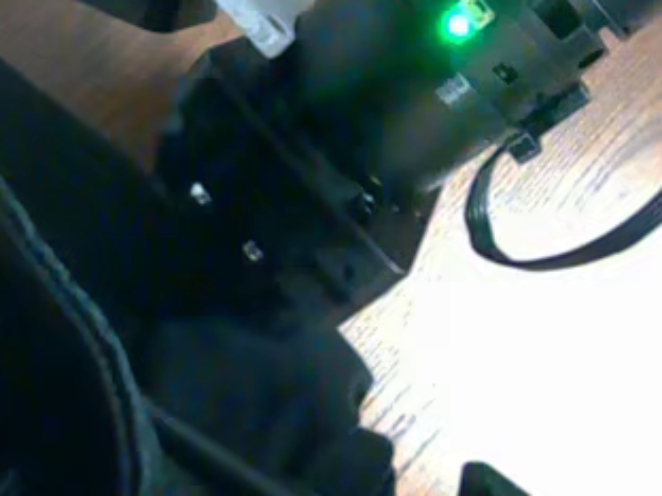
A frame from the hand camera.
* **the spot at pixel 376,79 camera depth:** 16.5 centimeters.
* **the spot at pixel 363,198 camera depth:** 18.1 centimeters.
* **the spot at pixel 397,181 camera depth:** 18.1 centimeters.
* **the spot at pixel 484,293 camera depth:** 28.8 centimeters.
